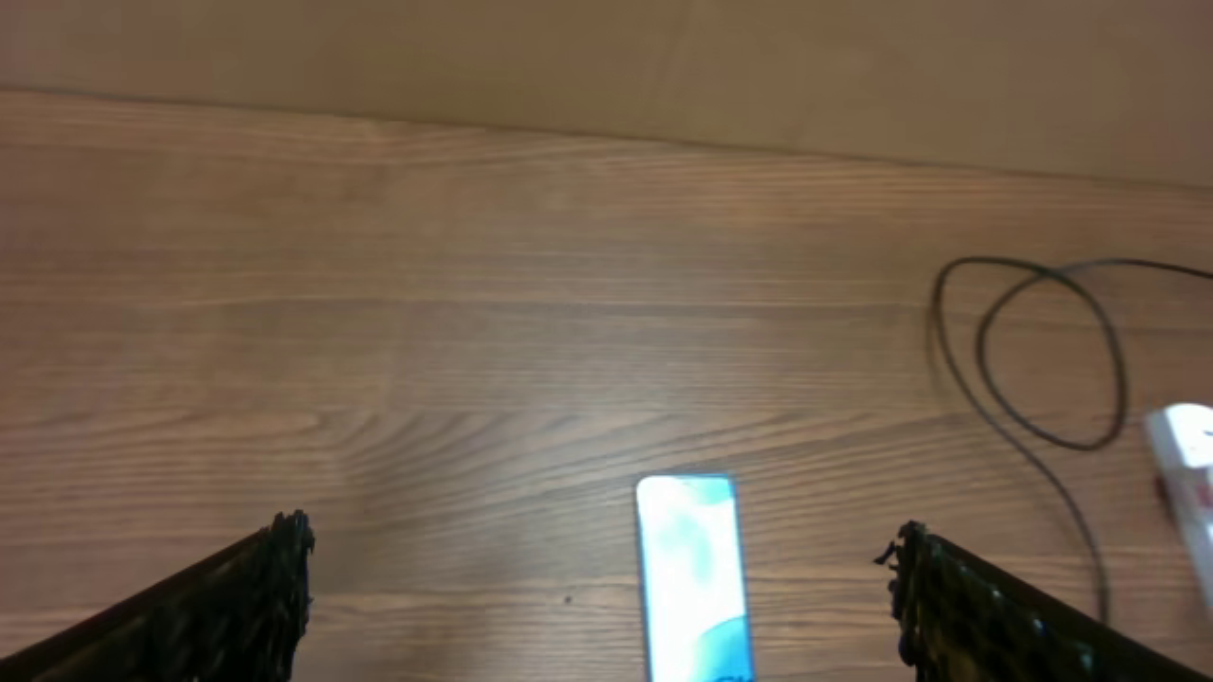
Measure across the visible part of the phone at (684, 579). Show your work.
Actual size ≈ 7.5 cm
Edges: (643, 584), (743, 574)
Size in pixels = √((743 − 643)² + (584 − 574)²) = 100 px
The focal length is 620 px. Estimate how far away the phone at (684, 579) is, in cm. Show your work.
Distance from the camera = focal length × actual size / size in pixels = 620 × 7.5 / 100 = 46.5 cm
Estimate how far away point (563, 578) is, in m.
0.437
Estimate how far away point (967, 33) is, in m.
0.470
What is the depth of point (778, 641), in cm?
45.0
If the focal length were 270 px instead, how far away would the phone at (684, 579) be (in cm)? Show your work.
Distance from the camera = focal length × actual size / size in pixels = 270 × 7.5 / 100 = 20.2 cm
